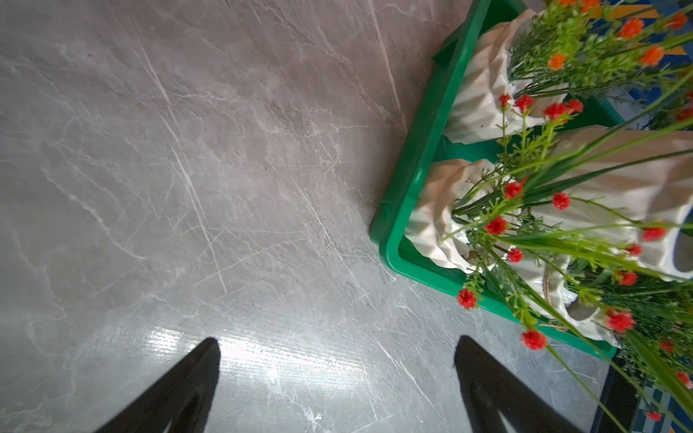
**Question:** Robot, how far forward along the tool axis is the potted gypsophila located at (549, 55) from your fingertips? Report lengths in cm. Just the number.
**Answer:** 10.8

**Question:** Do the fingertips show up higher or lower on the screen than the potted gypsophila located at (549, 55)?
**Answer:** lower

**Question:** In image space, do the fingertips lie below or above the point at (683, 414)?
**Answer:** above

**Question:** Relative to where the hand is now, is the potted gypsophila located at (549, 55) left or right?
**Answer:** right

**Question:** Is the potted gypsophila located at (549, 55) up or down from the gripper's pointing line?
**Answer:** up

